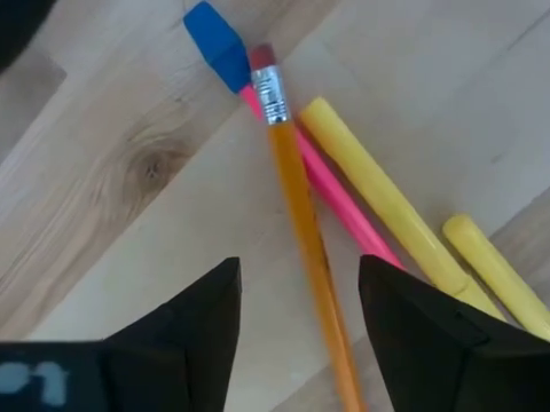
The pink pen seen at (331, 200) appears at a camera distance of 115 mm.
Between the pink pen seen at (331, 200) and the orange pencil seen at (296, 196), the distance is 11 mm.
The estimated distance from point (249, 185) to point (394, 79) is 54 mm.
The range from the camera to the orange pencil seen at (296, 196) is 113 mm.
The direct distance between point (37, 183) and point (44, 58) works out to 39 mm.
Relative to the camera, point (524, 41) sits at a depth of 106 mm.
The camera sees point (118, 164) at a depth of 118 mm.
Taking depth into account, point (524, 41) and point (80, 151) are 137 mm apart.
